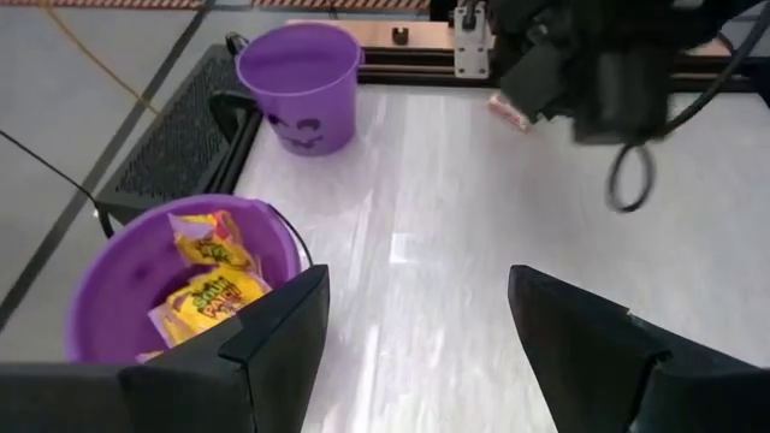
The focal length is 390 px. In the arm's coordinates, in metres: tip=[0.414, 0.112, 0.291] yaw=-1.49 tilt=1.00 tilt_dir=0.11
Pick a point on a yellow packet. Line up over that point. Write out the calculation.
Yellow packet: at (225, 289)
Where the gripper would land: below the picture
Gap right in the picture ≈ -0.165 m
Gap up in the picture ≈ 0.107 m
Picture right, in the arm's axes = (cos(yaw), sin(yaw)) = (cos(-1.49), sin(-1.49)) = (0.081, -0.997)
Picture up, in the arm's axes = (-sin(yaw), cos(yaw)) = (0.997, 0.081)
Move = gap right × picture right + gap up × picture up = -0.165 × (0.081, -0.997) + 0.107 × (0.997, 0.081) = (0.093, 0.173) m
New position = tip + move = (0.414, 0.112) + (0.093, 0.173) = (0.507, 0.285) m
Length of the move = √(0.093² + 0.173²) = 0.196 m
Lined up to begin with (within 0.02 m)? 0.196 ≥ 0.02, so no
